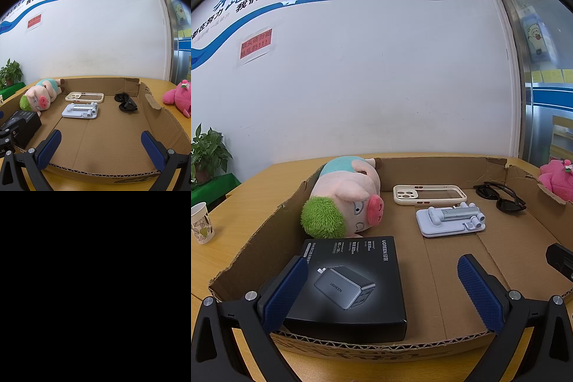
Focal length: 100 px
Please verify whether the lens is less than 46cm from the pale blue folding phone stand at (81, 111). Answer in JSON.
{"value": true}
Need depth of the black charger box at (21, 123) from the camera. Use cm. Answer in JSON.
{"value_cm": 15.6}
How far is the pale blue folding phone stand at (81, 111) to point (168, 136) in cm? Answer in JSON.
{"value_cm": 23.0}
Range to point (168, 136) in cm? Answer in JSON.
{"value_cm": 12.3}
